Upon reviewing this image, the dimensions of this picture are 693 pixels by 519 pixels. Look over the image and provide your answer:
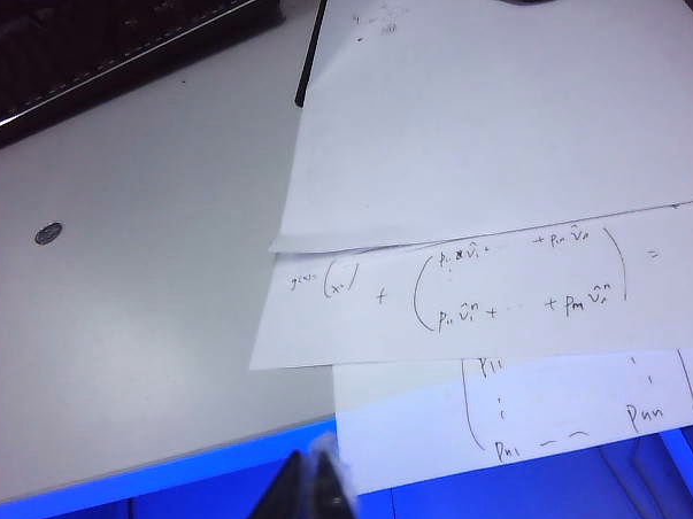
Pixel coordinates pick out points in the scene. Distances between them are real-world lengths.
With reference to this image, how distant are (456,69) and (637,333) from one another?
210mm

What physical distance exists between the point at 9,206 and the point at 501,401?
385 millimetres

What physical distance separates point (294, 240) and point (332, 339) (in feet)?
0.230

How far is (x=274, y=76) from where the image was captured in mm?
403

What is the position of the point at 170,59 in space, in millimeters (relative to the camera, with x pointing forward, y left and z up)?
(447, 149, 170)

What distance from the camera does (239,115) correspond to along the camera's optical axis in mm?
382

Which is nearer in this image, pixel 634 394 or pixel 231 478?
pixel 634 394

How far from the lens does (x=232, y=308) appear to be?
265 millimetres

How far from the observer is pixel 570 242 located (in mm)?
226

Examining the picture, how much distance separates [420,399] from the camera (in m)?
0.202

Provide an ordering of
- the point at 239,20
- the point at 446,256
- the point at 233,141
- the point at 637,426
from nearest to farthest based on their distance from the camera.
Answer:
1. the point at 637,426
2. the point at 446,256
3. the point at 233,141
4. the point at 239,20

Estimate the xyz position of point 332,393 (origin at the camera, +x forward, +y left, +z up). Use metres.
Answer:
(0.217, 0.006, -0.055)

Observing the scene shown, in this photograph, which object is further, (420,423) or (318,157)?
(318,157)

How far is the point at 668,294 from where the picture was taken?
19.7 cm

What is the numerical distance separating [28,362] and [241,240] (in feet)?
0.426

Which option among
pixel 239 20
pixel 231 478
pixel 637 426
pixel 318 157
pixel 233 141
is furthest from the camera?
pixel 239 20

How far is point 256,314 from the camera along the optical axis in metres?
0.258

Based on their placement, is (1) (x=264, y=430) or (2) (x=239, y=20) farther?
(2) (x=239, y=20)

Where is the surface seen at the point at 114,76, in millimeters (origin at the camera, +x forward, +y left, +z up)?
(440, 193, 153)

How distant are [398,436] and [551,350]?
6.6cm

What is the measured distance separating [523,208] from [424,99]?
0.115 metres

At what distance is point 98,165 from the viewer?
1.304ft

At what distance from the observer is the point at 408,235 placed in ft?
0.849
